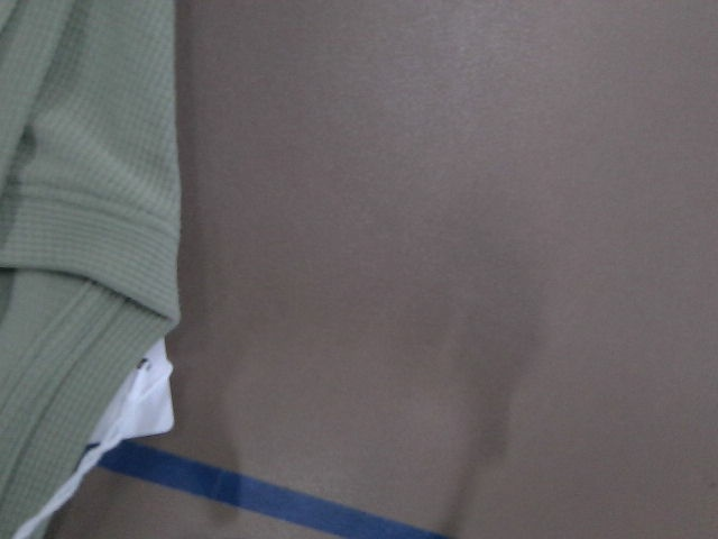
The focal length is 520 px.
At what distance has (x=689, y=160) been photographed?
190 millimetres

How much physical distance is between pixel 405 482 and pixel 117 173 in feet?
0.42

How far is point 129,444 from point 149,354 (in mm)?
28

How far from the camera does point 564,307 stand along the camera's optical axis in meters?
0.18

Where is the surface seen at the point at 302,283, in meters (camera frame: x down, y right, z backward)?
(0.005, -0.018, -0.159)

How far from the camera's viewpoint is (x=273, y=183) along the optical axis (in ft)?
0.51

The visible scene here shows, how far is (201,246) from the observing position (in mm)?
151

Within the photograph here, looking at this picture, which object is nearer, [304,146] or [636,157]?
[304,146]

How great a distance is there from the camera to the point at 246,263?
0.507 ft

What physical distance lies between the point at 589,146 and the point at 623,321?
0.209 ft

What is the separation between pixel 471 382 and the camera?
0.17 meters

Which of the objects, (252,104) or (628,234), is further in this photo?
(628,234)

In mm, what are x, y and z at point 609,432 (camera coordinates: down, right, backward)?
(60, 90, -188)

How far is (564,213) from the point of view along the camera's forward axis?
17.9 cm

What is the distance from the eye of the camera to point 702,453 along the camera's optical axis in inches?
7.78

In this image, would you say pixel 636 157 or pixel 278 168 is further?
pixel 636 157

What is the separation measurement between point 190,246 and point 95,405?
0.05 meters

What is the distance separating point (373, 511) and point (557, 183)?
12.5 cm

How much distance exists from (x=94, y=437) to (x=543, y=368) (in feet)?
0.47

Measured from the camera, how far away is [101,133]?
143mm

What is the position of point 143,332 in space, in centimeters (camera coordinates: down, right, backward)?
(1.8, -6.1, -14.5)
